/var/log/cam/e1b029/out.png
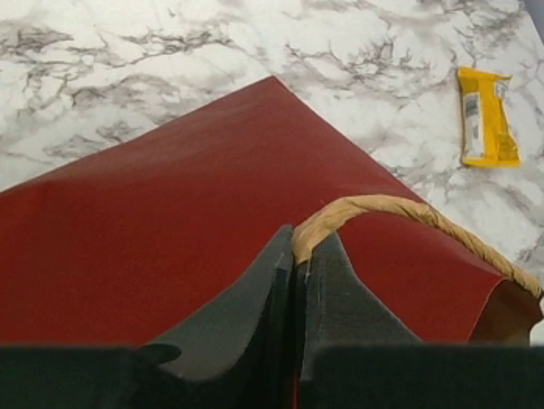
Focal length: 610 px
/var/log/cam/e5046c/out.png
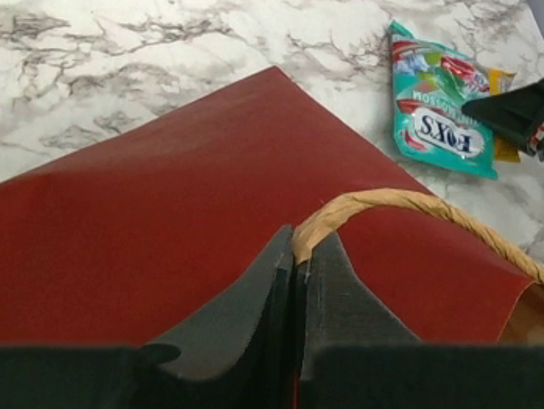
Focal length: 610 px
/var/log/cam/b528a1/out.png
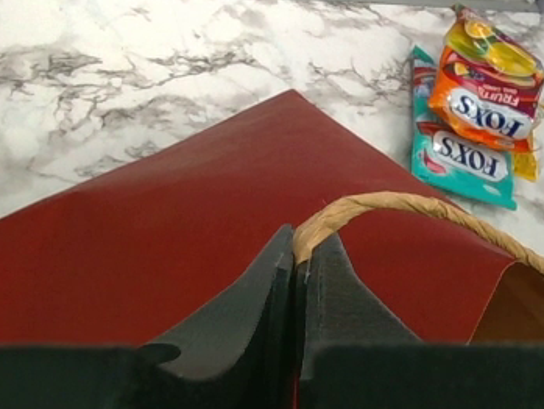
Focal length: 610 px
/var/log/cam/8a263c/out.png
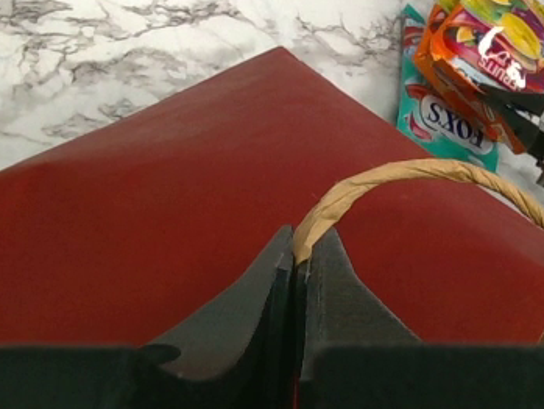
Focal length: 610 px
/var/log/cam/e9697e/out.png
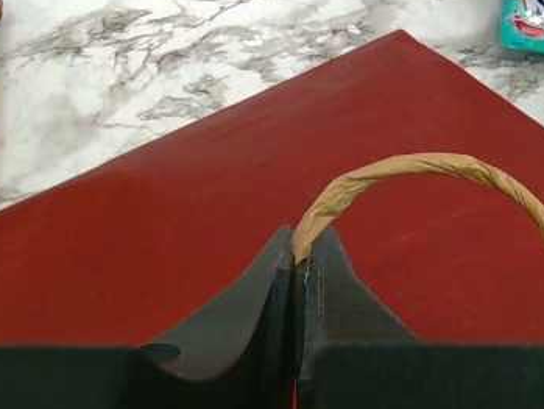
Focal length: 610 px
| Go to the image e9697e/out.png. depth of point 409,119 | 31.6 cm |
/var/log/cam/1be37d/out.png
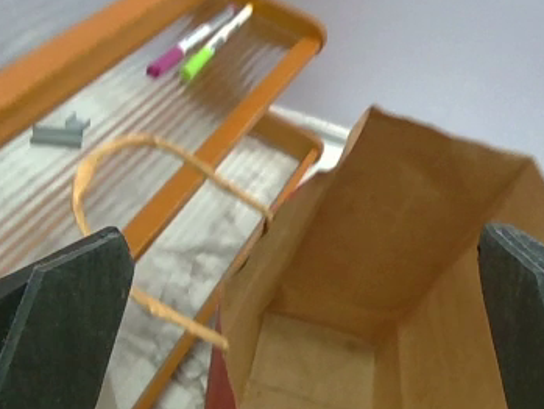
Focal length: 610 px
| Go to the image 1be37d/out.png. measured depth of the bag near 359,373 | 55.1 cm |
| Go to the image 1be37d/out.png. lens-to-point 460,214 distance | 42.7 cm |
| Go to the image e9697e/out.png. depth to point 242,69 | 48.6 cm |
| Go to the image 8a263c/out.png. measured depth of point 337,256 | 11.8 cm |
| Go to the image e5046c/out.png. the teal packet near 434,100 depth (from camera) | 60.4 cm |
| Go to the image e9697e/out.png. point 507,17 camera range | 48.3 cm |
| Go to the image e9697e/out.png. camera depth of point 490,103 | 31.6 cm |
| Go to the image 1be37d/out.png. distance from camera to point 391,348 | 53.5 cm |
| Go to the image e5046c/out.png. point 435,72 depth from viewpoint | 61.6 cm |
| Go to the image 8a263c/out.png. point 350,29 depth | 59.1 cm |
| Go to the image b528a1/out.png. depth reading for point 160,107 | 50.6 cm |
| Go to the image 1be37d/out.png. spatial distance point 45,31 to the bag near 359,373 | 38.1 cm |
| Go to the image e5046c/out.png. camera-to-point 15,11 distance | 45.3 cm |
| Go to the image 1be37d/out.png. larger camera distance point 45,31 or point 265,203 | point 265,203 |
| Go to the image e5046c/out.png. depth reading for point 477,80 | 63.6 cm |
